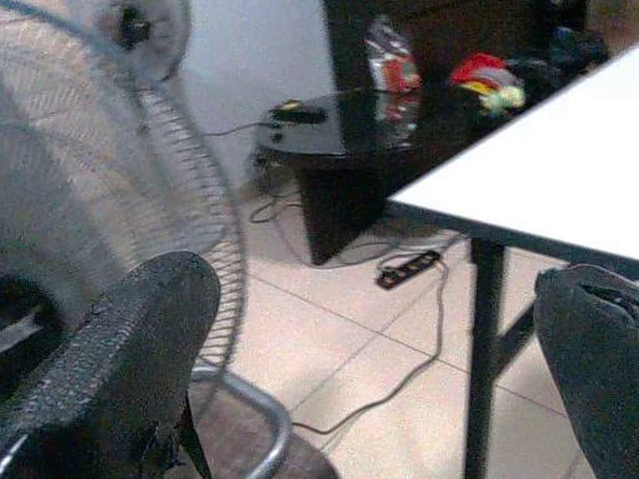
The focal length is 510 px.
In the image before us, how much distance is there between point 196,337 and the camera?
0.091 m

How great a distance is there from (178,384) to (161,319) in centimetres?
1.3

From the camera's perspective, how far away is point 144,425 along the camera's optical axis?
0.069 metres

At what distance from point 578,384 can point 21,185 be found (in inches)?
14.48

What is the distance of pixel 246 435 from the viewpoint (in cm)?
56.5

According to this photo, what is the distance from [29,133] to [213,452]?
1.214 feet

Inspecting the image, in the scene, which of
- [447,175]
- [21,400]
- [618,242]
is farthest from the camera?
[447,175]

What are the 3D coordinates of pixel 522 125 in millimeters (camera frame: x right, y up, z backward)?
(251, 141, -626)

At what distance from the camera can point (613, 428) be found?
0.072 meters

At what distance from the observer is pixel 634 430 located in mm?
68

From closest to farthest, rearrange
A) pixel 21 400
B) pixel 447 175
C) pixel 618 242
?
pixel 21 400, pixel 618 242, pixel 447 175

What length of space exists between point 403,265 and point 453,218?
3.232ft

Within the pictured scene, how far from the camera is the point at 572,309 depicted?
8.4 cm

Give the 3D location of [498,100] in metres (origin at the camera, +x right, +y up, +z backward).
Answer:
(0.476, 0.370, -1.345)

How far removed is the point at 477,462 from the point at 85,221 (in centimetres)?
51.2

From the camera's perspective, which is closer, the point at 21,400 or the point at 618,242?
the point at 21,400

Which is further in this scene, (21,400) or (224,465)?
(224,465)

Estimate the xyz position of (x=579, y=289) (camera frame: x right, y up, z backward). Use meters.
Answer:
(0.043, -0.008, -0.082)

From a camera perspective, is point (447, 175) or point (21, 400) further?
point (447, 175)

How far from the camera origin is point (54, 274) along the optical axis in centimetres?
36.3

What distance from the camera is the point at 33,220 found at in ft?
1.165

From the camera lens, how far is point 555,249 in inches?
15.01
